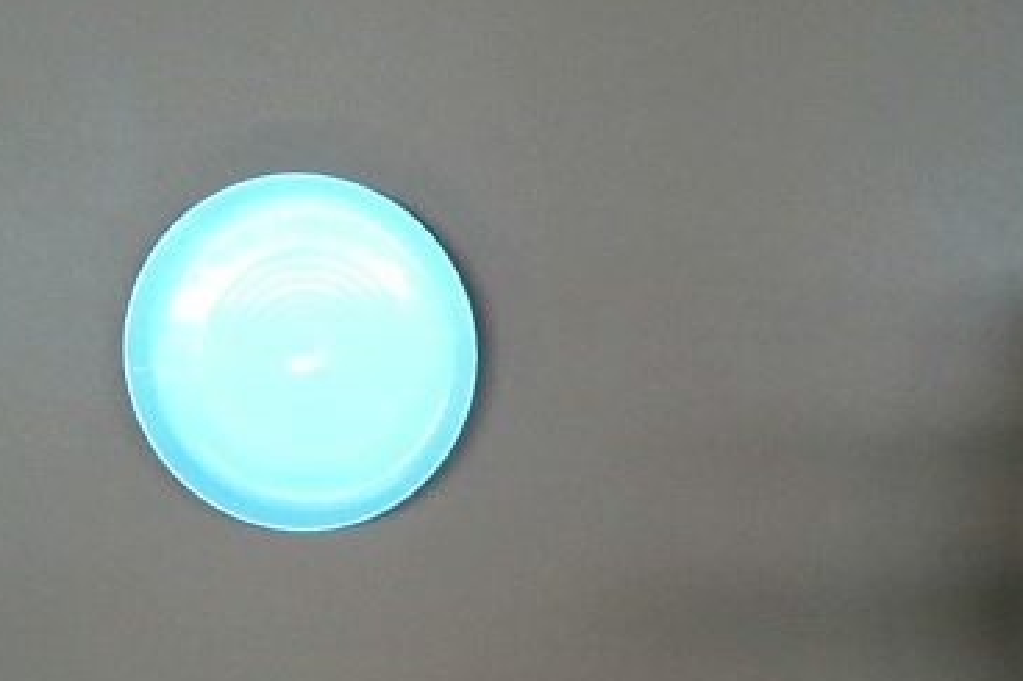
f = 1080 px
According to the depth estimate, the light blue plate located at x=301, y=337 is 22.7in from the camera.
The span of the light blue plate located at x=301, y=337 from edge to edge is 7.4in.
